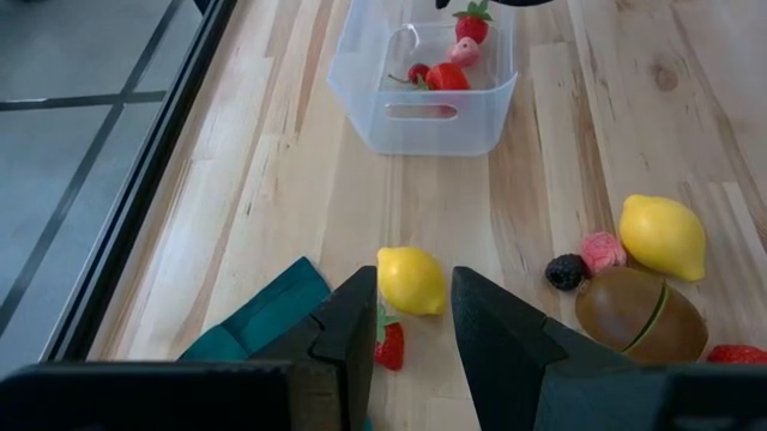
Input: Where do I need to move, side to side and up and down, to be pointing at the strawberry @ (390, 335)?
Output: left by 8 millimetres and down by 108 millimetres
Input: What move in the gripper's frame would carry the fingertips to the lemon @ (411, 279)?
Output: right by 6 millimetres, down by 72 millimetres and forward by 134 millimetres
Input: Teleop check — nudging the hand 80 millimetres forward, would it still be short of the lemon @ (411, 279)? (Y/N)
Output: Y
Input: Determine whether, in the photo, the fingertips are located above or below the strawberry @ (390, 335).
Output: above
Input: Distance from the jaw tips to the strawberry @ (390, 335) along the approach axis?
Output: around 123 millimetres
